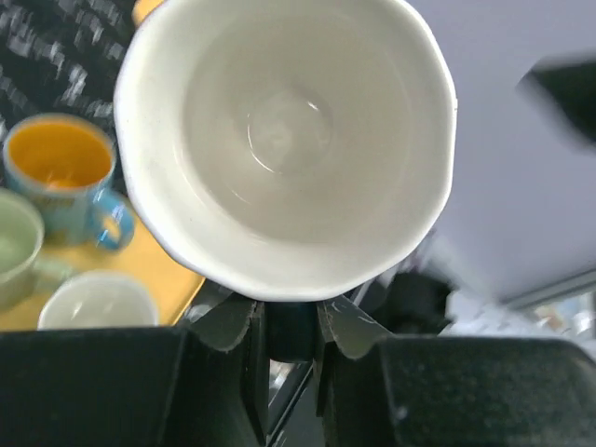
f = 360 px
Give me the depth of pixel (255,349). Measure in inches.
3.1 in

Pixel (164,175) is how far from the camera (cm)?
9.6 cm

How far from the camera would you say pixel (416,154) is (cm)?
9.6 cm

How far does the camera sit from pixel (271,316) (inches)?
4.2 in

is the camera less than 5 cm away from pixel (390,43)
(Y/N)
N

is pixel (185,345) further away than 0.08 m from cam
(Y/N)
N

